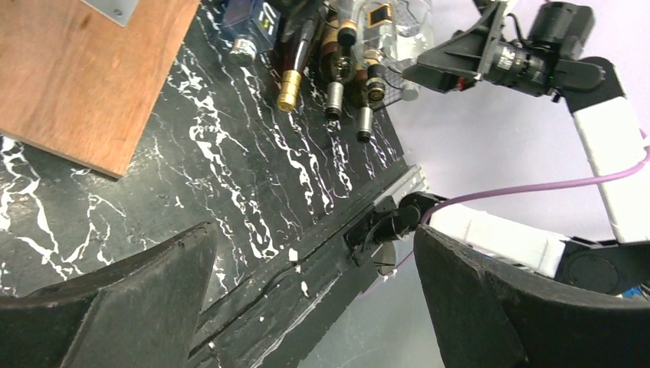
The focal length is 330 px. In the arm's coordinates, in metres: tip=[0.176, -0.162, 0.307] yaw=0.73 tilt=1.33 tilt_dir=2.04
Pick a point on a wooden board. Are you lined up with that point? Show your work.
Wooden board: pixel (84, 67)
Spot straight below the gripper: (110, 269)
Gap right in the image ≈ -0.069 m
Gap up in the image ≈ 0.204 m
Image right, in the arm's axes = (cos(yaw), sin(yaw)) = (cos(0.73), sin(0.73)) = (0.745, 0.667)
Image up, in the arm's axes = (-sin(yaw), cos(yaw)) = (-0.667, 0.745)
Move = gap right × image right + gap up × image up = -0.069 × (0.745, 0.667) + 0.204 × (-0.667, 0.745) = (-0.187, 0.106) m
Goal = tip + move = (0.176, -0.162) + (-0.187, 0.106) = (-0.011, -0.056) m
Length of the move = √((-0.187)² + 0.106²) = 0.215 m
Lined up (within 0.02 m)? 0.215 ≥ 0.02, so no
